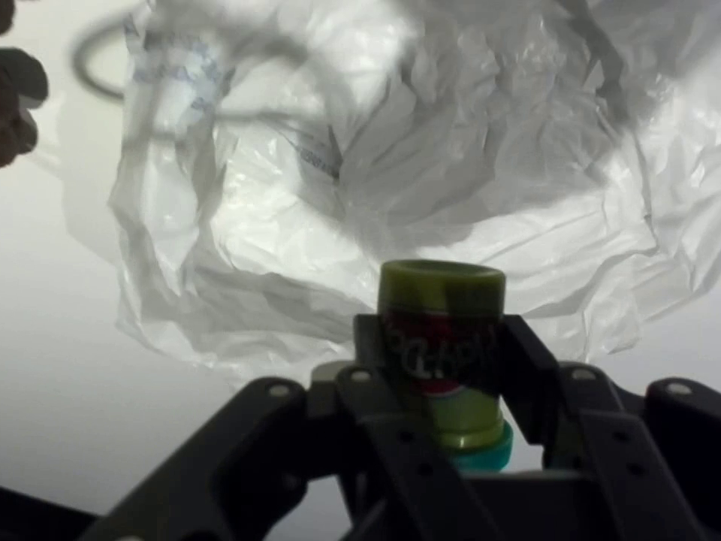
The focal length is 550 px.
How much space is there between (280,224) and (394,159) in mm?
75

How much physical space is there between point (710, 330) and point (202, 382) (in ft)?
1.223

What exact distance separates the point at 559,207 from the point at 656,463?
8.78 inches

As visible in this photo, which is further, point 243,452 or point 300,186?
point 300,186

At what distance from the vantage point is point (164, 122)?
21.1cm

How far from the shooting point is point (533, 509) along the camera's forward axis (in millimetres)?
89

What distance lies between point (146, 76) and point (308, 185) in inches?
4.06

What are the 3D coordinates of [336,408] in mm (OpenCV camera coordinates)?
(-5, 30, 120)

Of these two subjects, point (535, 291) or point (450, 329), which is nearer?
point (450, 329)

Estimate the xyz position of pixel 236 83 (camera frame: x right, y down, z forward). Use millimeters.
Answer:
(-54, -82, 239)

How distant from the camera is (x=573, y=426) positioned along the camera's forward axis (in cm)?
10.5

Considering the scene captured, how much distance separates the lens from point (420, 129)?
25.7 cm

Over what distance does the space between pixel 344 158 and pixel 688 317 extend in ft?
0.900

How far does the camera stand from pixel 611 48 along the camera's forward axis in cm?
22.5

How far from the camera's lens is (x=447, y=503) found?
7.9cm

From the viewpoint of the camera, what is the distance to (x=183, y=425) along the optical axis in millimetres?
477

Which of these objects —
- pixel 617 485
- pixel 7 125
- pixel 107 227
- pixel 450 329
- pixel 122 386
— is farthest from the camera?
pixel 122 386

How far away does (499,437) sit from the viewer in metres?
0.154

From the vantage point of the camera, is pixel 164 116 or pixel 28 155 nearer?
pixel 164 116

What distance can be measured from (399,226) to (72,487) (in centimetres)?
48.5

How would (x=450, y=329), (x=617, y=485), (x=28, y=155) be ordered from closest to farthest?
(x=617, y=485), (x=450, y=329), (x=28, y=155)

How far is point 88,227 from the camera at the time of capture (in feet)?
1.003

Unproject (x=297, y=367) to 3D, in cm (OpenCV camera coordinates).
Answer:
(-3.3, 5.0, 28.2)
